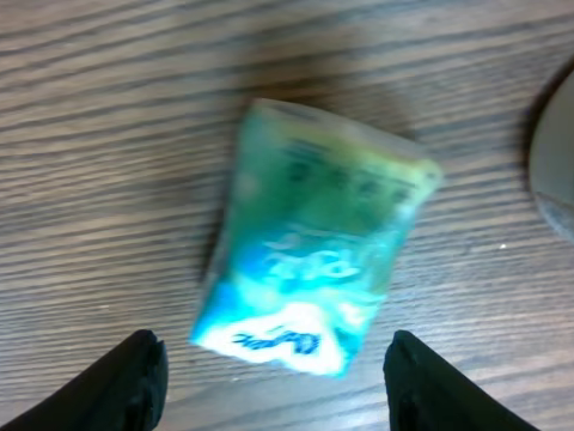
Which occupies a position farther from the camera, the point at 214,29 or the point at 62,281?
the point at 62,281

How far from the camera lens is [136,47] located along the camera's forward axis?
10.7 cm

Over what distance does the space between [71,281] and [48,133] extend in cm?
5.6

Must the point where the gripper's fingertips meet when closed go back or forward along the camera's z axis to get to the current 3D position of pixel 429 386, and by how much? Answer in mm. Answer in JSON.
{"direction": "back", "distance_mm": 27}

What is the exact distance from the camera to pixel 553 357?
0.149 metres

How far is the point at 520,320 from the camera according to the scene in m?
0.142

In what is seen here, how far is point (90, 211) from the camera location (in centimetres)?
12.8

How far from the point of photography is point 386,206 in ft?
0.331

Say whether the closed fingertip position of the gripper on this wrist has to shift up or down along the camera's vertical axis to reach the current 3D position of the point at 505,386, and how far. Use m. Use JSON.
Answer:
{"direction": "down", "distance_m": 0.032}

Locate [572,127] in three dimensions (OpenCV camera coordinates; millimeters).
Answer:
(68, -21, 97)

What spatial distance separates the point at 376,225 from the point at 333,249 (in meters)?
0.013

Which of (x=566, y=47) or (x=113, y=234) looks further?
(x=113, y=234)

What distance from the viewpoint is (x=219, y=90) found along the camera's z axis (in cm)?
11.2

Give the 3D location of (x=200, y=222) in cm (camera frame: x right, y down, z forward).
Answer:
(-2.9, 0.2, 12.9)

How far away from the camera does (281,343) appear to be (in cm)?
11.4

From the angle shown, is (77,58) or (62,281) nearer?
(77,58)

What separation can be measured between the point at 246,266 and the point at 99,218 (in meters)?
0.060

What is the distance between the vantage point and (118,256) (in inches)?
5.33

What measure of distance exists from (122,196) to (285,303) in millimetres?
65

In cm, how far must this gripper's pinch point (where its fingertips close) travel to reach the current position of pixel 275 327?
1.7

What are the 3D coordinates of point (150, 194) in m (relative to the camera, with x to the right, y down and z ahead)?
(-0.045, -0.007, 0.126)

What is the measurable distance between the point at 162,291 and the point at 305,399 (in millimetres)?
75

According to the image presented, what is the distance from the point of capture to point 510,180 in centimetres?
12.1

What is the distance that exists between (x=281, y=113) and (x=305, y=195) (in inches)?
0.88

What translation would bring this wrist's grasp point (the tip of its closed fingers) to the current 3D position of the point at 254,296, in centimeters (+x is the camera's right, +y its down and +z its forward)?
(-0.2, -1.1, 1.3)
